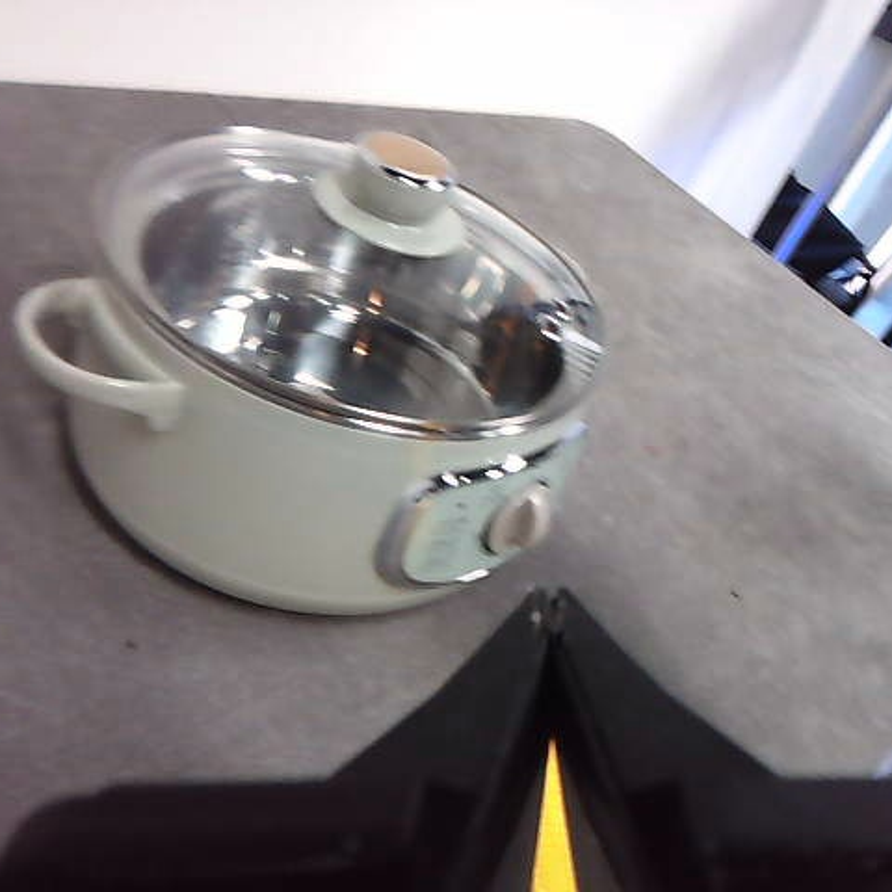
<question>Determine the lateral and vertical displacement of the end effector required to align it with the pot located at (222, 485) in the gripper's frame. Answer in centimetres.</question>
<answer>It's 13.2 cm to the left and 6.2 cm down.</answer>
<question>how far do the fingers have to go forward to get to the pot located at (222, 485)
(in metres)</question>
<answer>The pot located at (222, 485) is 0.206 m ahead.</answer>
